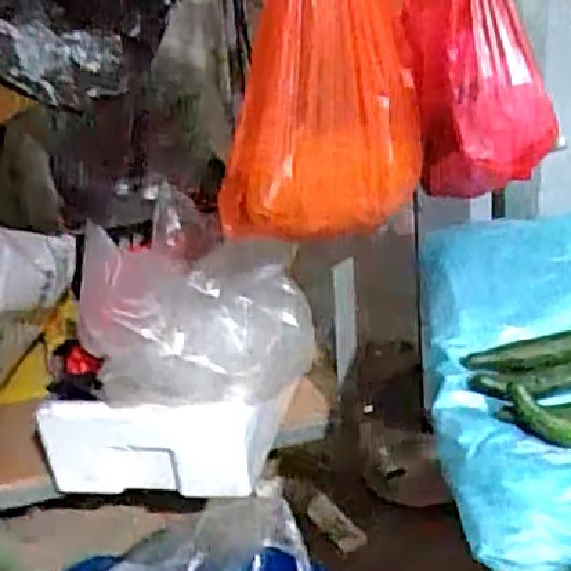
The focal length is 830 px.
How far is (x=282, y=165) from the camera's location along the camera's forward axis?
2.879 ft

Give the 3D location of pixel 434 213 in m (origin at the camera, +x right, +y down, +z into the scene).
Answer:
(0.184, -0.087, 1.025)

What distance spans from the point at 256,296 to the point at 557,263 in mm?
355

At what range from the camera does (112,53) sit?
95.3cm

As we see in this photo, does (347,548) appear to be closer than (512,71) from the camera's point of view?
No

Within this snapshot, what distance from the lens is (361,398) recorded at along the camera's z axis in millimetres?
1485

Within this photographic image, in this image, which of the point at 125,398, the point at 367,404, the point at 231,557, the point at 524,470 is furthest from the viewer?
the point at 367,404

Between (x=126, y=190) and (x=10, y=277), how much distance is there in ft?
1.08

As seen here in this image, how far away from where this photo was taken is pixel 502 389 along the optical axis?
0.84 metres

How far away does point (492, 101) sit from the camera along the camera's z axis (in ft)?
3.06

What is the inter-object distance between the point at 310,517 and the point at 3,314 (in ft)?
1.82

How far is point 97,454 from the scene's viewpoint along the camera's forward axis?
107.8 cm

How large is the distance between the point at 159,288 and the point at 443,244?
346mm

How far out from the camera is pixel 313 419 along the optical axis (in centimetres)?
118.7

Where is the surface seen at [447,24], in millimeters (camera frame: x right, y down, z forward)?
(174, -279, 906)

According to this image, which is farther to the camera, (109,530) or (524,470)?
(109,530)

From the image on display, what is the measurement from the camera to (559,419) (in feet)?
2.63

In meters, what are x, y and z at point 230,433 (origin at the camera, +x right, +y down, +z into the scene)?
(-0.068, 0.183, 1.013)

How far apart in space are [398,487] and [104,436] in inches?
19.64

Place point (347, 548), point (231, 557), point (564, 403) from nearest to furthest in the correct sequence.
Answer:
point (564, 403), point (231, 557), point (347, 548)

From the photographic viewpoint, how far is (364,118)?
92.4cm

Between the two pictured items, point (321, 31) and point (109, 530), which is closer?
point (321, 31)

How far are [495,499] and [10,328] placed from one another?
84.8cm
